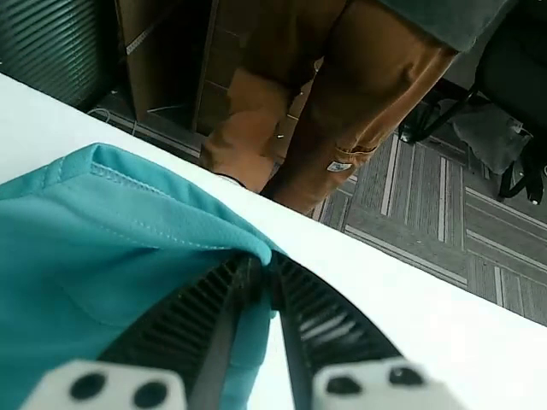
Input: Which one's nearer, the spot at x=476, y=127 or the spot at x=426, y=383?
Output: The spot at x=426, y=383
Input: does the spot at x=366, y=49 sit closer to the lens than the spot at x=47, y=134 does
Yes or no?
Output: No
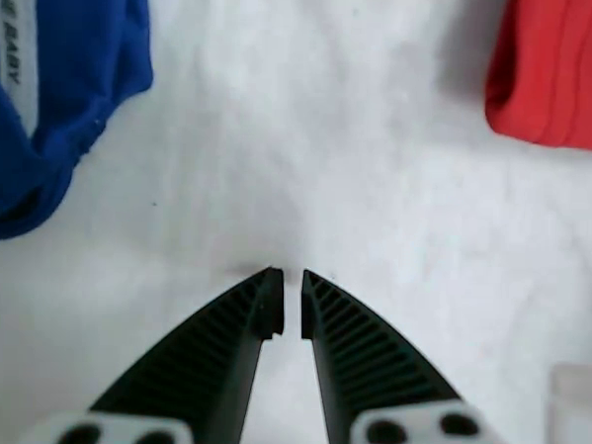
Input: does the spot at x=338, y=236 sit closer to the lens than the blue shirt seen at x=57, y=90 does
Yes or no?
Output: No
